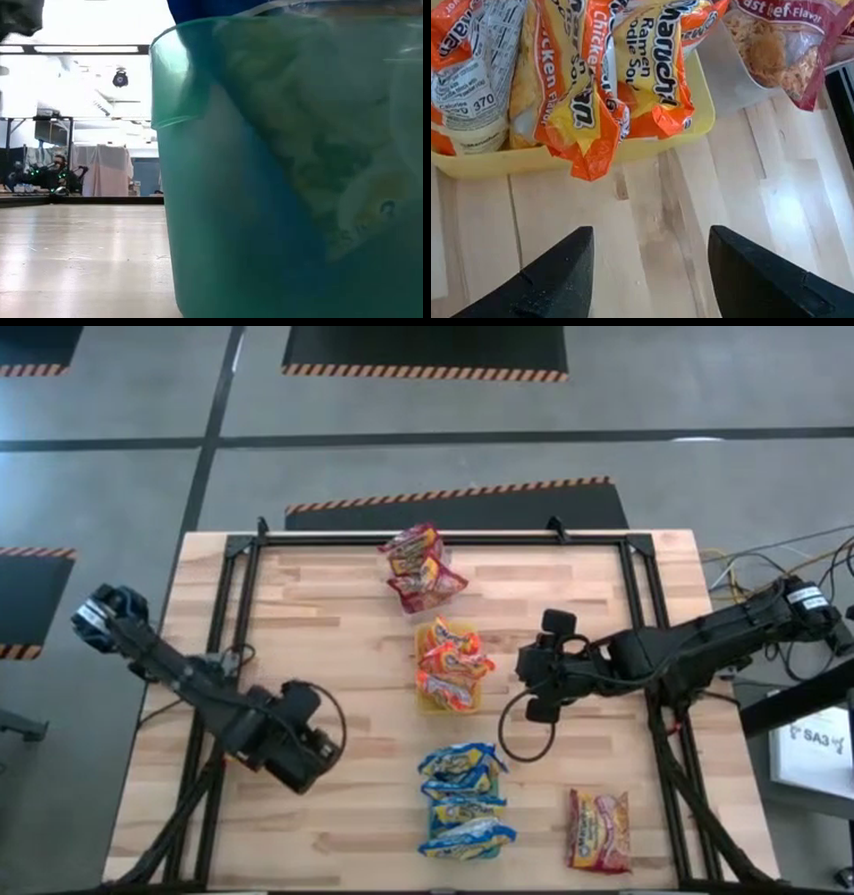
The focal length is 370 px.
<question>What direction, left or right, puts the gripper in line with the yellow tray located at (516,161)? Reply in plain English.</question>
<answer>left</answer>
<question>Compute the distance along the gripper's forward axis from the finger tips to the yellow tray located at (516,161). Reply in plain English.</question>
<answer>4.3 inches ahead.</answer>
